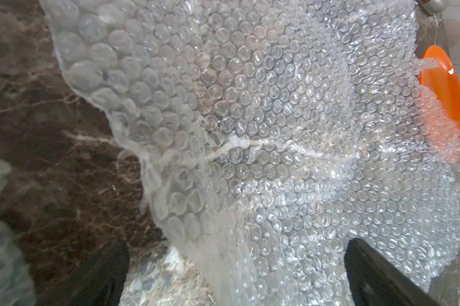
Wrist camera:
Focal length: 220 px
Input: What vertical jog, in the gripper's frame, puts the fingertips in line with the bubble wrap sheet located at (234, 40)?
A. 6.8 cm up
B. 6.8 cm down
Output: A. 6.8 cm up
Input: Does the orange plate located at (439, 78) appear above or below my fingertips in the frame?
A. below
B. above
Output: B. above
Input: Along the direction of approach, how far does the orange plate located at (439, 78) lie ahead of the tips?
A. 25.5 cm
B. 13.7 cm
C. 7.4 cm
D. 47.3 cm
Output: A. 25.5 cm
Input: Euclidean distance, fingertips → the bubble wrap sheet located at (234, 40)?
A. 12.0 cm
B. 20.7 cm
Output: A. 12.0 cm
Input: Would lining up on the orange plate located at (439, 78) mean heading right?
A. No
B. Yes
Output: B. Yes
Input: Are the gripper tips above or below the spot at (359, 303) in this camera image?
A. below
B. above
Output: B. above
